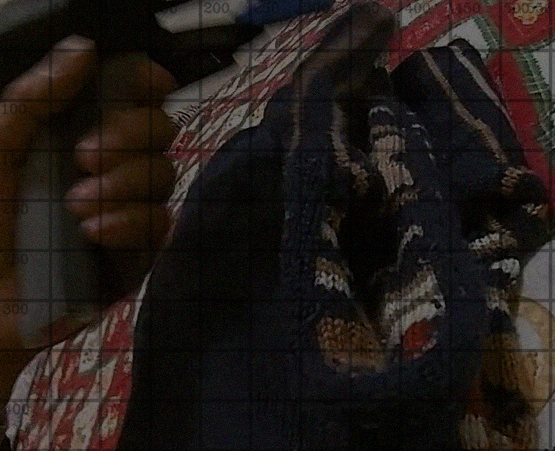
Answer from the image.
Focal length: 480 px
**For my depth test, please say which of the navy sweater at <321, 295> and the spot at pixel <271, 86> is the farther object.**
the spot at pixel <271, 86>

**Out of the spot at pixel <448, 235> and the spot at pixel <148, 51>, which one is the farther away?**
the spot at pixel <148, 51>

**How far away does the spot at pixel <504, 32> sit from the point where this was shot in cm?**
27.9 cm

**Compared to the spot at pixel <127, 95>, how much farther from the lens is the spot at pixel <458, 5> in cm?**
19.0 cm

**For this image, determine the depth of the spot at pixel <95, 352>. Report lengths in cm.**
60.8 cm

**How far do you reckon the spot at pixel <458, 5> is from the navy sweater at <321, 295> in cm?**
36.6 cm

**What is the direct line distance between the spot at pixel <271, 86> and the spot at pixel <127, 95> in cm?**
61.4 cm

